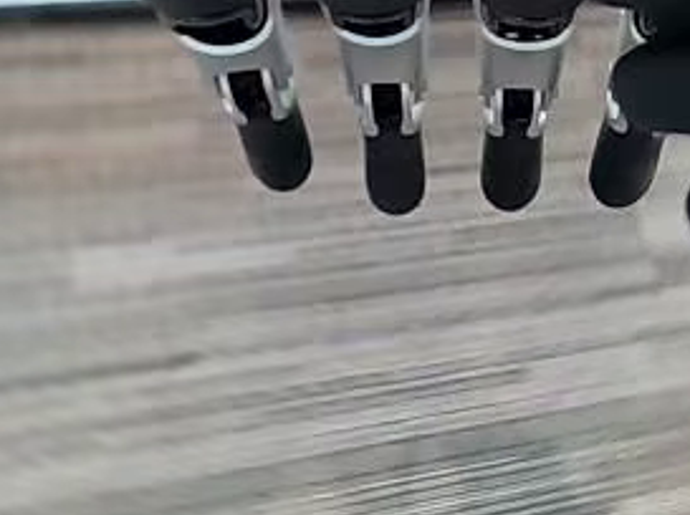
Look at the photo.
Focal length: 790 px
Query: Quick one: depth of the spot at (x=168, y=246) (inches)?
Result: Somewhere near 25.6in.
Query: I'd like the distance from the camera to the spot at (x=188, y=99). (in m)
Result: Maybe 0.701m.
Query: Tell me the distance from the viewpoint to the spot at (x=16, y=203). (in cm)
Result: I'd say 66.2cm.
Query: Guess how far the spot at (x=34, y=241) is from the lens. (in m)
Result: Somewhere near 0.650m.
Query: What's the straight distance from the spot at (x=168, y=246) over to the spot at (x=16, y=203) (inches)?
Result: Estimated: 4.5in.
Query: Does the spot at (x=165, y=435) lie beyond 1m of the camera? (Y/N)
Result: N
